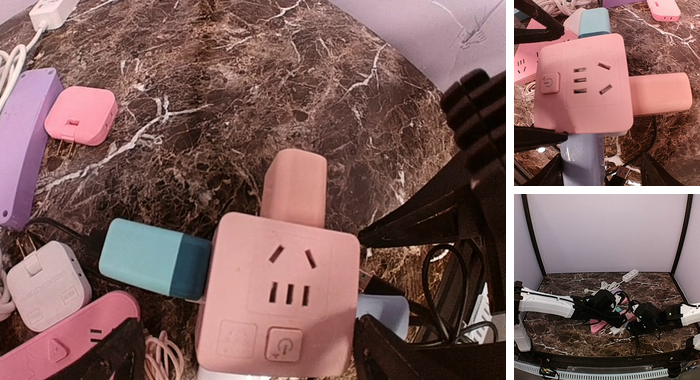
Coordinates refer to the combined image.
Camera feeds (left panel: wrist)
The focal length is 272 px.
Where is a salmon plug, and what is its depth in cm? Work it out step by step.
Pixel: (294, 185)
Edges: (264, 182), (326, 190)
Size in the image = √((326 - 264)² + (190 - 182)²) = 63 px
True size ≈ 3.1 cm
Depth = focal length × true size / size in the image = 272 × 3.1 / 63 = 13.4 cm
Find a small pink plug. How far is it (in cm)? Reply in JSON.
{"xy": [80, 114], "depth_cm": 20.9}
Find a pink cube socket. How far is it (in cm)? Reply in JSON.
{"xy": [285, 293], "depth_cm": 9.2}
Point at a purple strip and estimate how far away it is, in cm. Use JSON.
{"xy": [24, 146], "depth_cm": 17.3}
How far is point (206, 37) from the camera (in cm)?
29.5
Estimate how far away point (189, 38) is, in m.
0.289
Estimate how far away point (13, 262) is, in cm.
16.6
